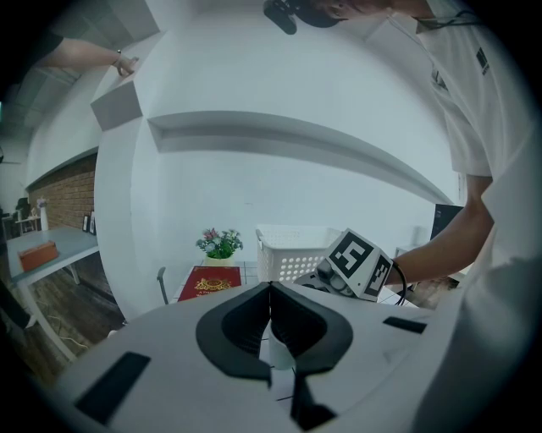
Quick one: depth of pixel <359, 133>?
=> 601 mm
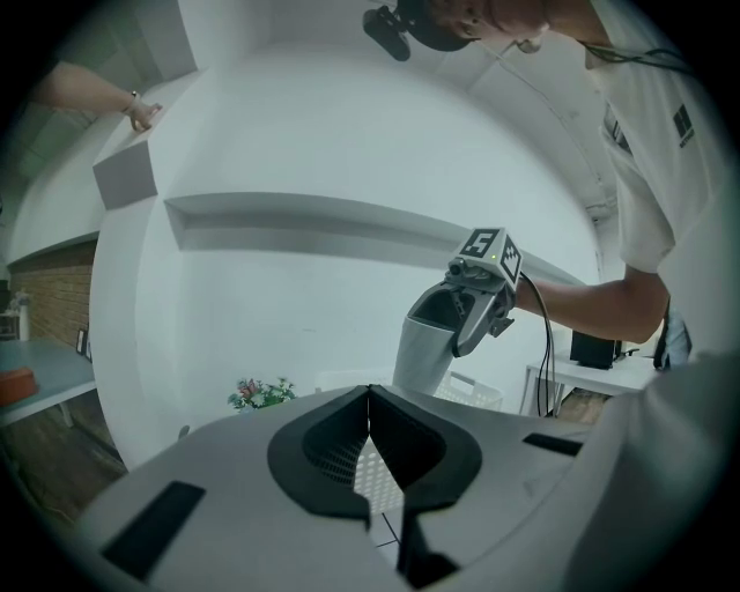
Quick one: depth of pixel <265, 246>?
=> 612 mm
